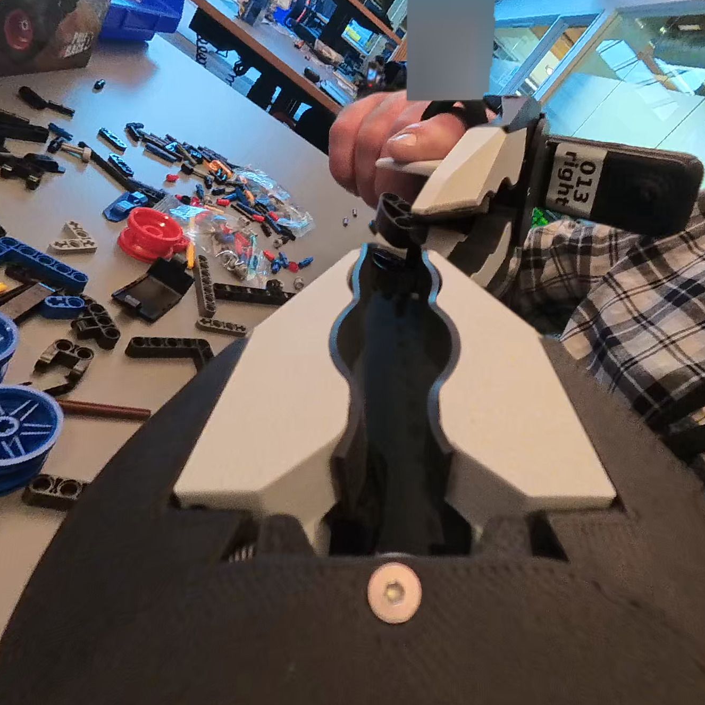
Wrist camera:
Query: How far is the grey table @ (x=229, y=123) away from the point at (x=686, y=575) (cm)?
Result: approx 60.3 centimetres
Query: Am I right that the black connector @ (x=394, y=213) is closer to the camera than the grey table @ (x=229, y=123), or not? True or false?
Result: true
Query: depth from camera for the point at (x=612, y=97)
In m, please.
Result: Roughly 2.880 metres from the viewpoint.
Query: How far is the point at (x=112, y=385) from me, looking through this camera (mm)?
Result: Close to 208 millimetres.
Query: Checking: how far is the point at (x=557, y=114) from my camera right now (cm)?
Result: It's about 361.0 centimetres away.
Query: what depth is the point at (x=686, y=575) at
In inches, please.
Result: Roughly 2.1 inches.
